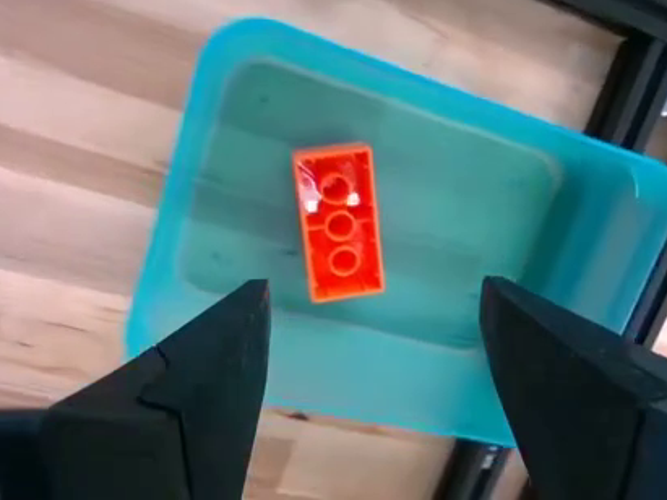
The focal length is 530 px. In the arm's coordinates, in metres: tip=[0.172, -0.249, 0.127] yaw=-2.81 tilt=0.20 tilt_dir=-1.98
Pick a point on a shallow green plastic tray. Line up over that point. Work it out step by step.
Shallow green plastic tray: at (599, 224)
Going straight down, the gripper lands at: (319, 195)
Error right in the image: about 0.128 m
Error up in the image: about -0.016 m
Image right, in the arm's axes = (cos(yaw), sin(yaw)) = (cos(-2.81), sin(-2.81)) = (-0.946, -0.326)
Image up, in the arm's axes = (-sin(yaw), cos(yaw)) = (0.326, -0.946)
Move = error right * image right + error up * image up = 0.128 * (-0.946, -0.326) + (-0.016) * (0.326, -0.946) = (-0.126, -0.027) m
Goal = tip + move = (0.172, -0.249) + (-0.126, -0.027) = (0.046, -0.276) m
Distance to move = sqrt((-0.126)^2 + (-0.027)^2) = 0.129 m
Already lined up (within 0.02 m)? 0.129 >= 0.02, so no
